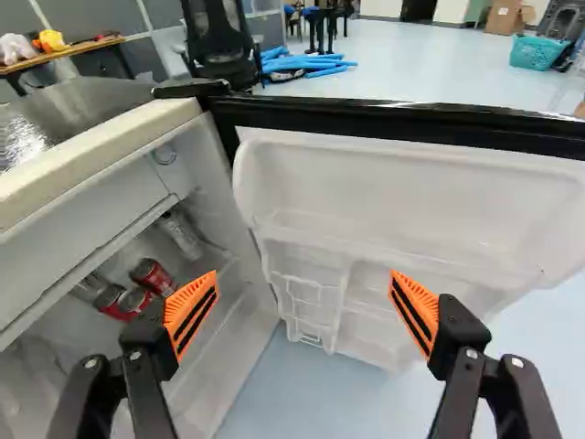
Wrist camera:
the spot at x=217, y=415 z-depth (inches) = 26.0
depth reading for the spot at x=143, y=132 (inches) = 8.8
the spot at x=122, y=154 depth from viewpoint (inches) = 8.5
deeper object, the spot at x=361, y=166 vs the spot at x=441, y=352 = spot at x=361, y=166
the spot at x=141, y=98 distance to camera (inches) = 10.4
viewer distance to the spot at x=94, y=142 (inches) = 7.5
